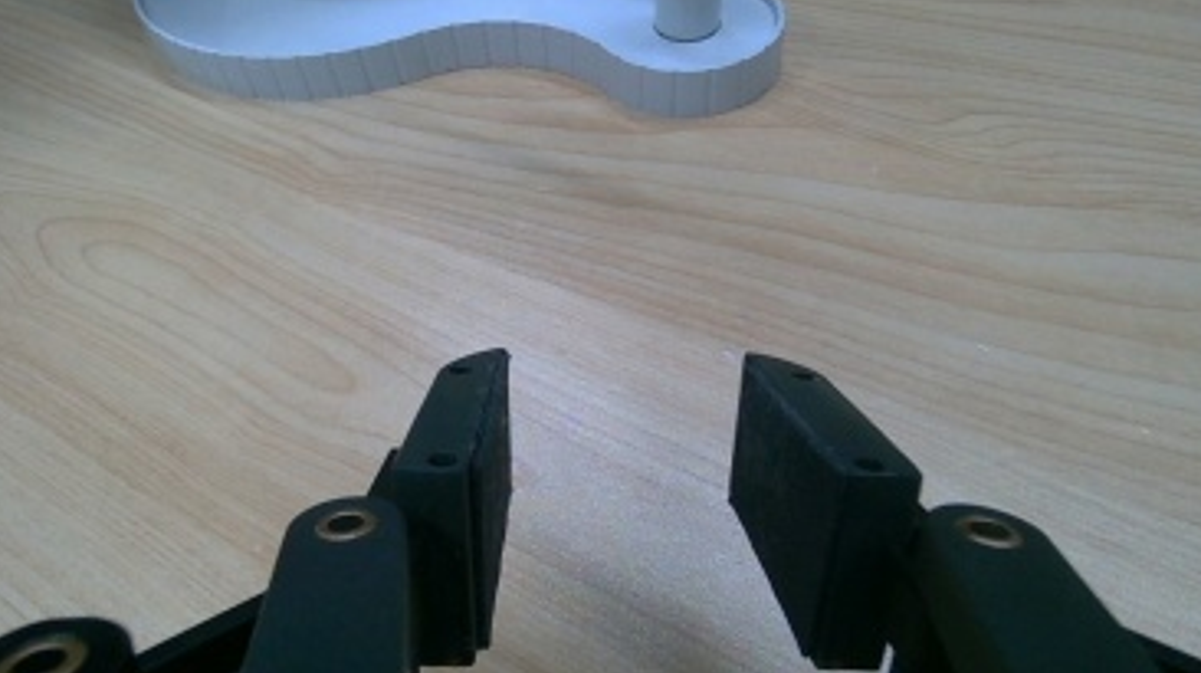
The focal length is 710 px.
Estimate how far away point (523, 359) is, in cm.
16.5
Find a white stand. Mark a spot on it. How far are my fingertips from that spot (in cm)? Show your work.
Where the fingertips would meet: at (622, 442), depth ~ 11.2 cm
White stand: at (677, 50), depth ~ 20.7 cm
Ahead = object depth - fingertip depth = 20.7 - 11.2 = 9.5 cm
Right of the fingertips ~ 2.4 cm
Down from the fingertips ~ -10.7 cm
Distance = sqrt(ahead**2 + right**2 + down**2) = sqrt(9.5**2 + 2.4**2 + (-10.7)**2) = 14.5 cm
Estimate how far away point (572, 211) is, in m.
0.19
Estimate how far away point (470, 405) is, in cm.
8.8
